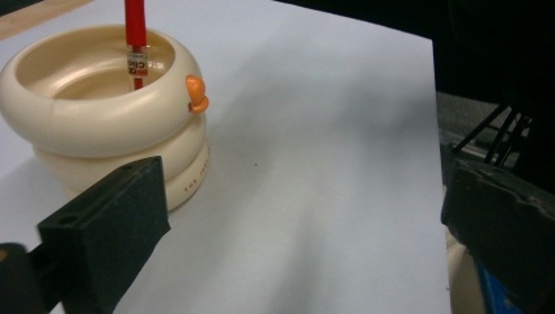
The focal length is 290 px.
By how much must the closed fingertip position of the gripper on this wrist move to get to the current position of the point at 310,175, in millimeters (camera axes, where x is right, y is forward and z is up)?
(19, 129, -8)

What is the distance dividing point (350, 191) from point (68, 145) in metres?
0.192

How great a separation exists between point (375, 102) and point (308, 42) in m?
0.145

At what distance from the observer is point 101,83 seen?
20.1 cm

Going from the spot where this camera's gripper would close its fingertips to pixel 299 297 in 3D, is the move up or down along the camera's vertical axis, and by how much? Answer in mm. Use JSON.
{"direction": "down", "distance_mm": 80}

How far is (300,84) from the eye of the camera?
1.090ft

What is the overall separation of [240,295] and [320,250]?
61 millimetres

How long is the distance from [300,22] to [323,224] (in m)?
0.350

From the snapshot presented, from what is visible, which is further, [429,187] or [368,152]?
[368,152]

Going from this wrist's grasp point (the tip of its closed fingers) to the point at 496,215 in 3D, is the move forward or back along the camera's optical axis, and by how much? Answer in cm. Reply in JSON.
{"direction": "back", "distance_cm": 4.3}

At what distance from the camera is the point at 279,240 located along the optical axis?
20.1 cm

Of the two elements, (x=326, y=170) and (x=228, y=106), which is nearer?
(x=326, y=170)

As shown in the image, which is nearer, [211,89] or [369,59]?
[211,89]

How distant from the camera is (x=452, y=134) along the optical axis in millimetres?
1192

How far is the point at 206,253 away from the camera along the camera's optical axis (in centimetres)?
18.9

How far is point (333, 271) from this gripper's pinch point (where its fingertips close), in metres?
0.106

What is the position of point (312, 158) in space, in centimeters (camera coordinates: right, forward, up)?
(3.1, 25.6, -0.1)

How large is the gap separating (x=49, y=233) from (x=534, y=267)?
99 millimetres

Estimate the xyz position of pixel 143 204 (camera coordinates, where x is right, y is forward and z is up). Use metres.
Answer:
(-0.034, 0.071, -0.012)

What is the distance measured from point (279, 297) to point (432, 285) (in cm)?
10.4

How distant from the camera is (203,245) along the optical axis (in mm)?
193

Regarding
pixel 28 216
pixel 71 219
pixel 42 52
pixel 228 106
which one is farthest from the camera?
pixel 228 106

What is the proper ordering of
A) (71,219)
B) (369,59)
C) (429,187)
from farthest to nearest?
1. (369,59)
2. (429,187)
3. (71,219)

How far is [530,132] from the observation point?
0.326 m

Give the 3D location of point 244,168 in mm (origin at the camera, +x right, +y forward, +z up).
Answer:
(-28, 241, -9)

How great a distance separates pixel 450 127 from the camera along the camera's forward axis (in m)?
1.220

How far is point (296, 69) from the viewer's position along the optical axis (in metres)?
0.352
